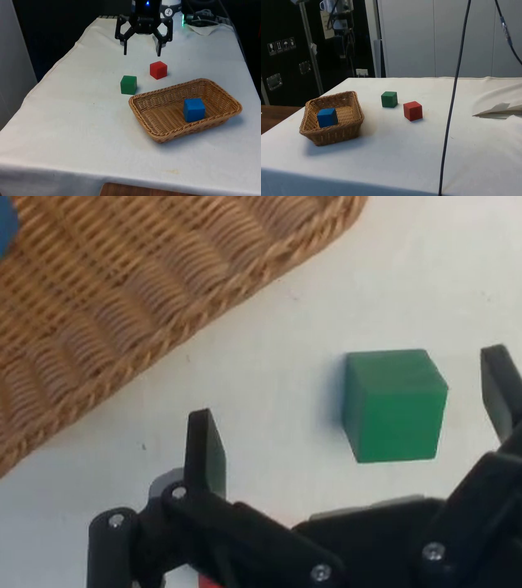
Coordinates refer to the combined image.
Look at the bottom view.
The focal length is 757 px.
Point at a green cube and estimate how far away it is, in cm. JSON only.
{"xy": [393, 406], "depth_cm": 43.1}
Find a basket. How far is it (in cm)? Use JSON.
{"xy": [103, 328], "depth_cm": 40.0}
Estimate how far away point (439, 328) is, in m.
0.461
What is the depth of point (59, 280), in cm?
40.4
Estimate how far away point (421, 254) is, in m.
0.432
